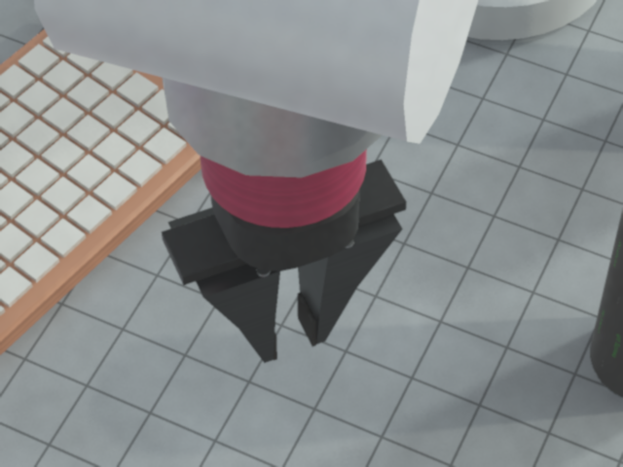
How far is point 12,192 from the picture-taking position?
0.818 m

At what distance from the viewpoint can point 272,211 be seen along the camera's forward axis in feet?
1.803

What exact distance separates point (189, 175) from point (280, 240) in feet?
0.911

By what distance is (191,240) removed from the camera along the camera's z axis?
1.945 feet

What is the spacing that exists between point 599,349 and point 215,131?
30.3cm

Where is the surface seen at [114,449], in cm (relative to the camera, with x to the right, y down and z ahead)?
(-9.4, 10.3, 75.0)

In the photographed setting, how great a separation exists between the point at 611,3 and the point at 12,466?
42.7 cm

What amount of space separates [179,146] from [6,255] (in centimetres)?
10.8

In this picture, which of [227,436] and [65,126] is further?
[65,126]

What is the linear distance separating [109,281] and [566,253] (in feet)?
0.768

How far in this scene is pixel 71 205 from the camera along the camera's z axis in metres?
0.813

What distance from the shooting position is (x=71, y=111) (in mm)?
847

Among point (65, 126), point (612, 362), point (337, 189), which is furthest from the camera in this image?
point (65, 126)

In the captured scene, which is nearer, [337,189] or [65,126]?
[337,189]

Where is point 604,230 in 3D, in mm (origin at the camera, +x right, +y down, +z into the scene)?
(151, -2, 815)

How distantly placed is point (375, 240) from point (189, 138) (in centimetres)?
10.8

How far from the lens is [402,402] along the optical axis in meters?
0.761

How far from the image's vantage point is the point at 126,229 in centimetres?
81.2

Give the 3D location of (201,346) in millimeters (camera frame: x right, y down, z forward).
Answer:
(-55, 56, 781)

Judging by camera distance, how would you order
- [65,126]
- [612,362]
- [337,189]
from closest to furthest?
1. [337,189]
2. [612,362]
3. [65,126]

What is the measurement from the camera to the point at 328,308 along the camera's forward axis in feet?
2.100

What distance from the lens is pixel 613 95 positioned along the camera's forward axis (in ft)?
2.841

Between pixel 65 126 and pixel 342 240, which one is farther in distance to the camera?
pixel 65 126
